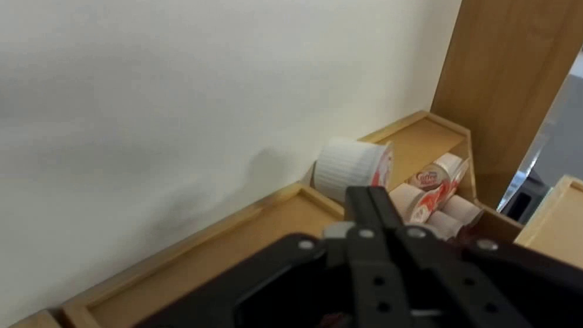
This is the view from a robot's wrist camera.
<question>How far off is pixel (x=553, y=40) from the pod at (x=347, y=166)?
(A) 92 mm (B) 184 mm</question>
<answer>B</answer>
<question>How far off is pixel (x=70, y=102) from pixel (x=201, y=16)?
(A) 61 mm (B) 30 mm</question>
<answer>A</answer>
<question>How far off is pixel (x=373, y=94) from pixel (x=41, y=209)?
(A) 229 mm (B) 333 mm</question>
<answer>A</answer>
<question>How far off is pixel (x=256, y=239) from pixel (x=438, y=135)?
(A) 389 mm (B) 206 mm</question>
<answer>B</answer>
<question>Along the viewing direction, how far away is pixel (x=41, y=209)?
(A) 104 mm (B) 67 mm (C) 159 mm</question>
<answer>C</answer>
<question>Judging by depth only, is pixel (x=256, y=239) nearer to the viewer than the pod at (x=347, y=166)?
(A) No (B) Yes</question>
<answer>B</answer>
